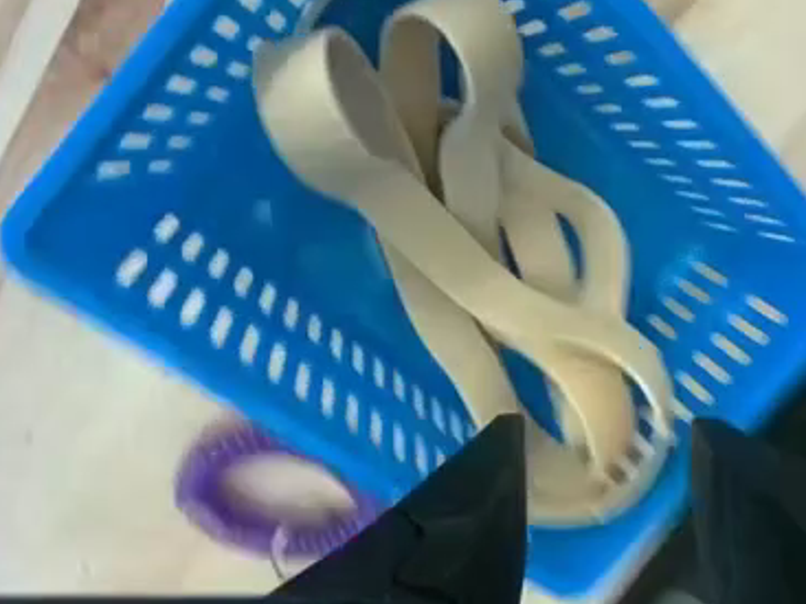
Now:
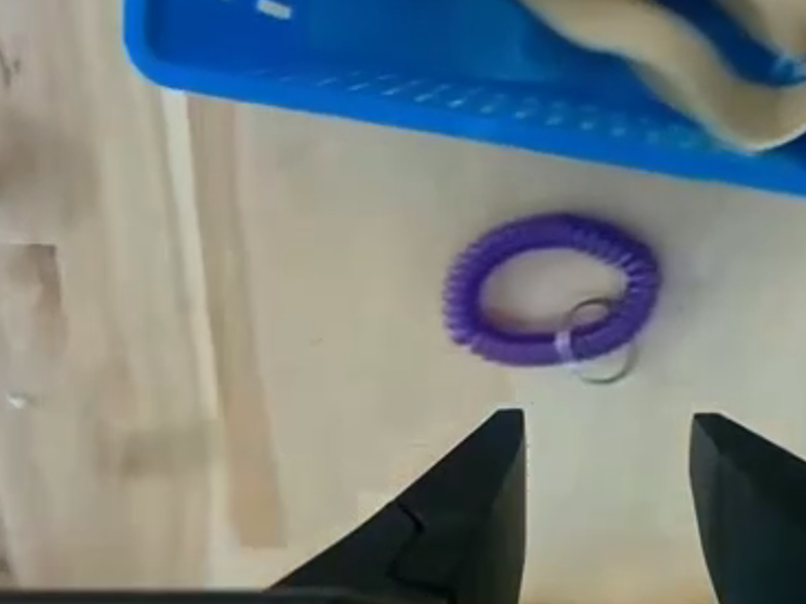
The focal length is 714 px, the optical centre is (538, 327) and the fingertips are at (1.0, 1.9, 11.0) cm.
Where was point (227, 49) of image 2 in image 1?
[92, 257]
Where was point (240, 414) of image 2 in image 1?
out of view
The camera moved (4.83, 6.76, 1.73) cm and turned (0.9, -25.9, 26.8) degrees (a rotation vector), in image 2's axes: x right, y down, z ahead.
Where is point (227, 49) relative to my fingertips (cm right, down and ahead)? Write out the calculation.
In image 1: (92, 257)
Lens distortion: small
Without the rotation = (92, 257) rotated by (-0.9, 25.9, -26.8) degrees = (468, 387)
Parallax in y = 387 − 49 = 338 px
Pixels from centre = 387 − 327 = 60 px
Depth = (focal length × move down − pixels from centre × move ahead) / parallax = (714 × 6.76 − 60 × 1.73) / 338 = (4826.64 − 103.8) / 338 = 4722.84 / 338 = 14.0 cm
Right of the camera = (x − centre x) × depth / focal length = (227 − 538) × 14.0 / 714 = -6.1 cm
Down from the camera = (y − centre y) × depth / focal length = (49 − 327) × 14.0 / 714 = -5.5 cm
From the fingertips = (right, down, depth) − fingertips = (-6.1, -5.5, 14.0) − (1.0, 1.9, 11.0) = (-7.1, -7.4, 3.0) cm
Between the fingers? no
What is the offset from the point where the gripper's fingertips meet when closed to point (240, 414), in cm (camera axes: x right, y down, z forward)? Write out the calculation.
In image 1: out of view, so can't triangulate
Depth ≈ 21.6 cm
Right of the camera = (x − centre x) × depth / focal length = (240 − 538) × 21.6 / 714 = -9.0 cm
Down from the camera = (y − centre y) × depth / focal length = (414 − 327) × 21.6 / 714 = 2.6 cm
From the fingertips = (right, down, depth) − fingertips = (-9.0, 2.6, 21.6) − (1.0, 1.9, 11.0) = (-10.0, 0.7, 10.6) cm
Between the fingers? no
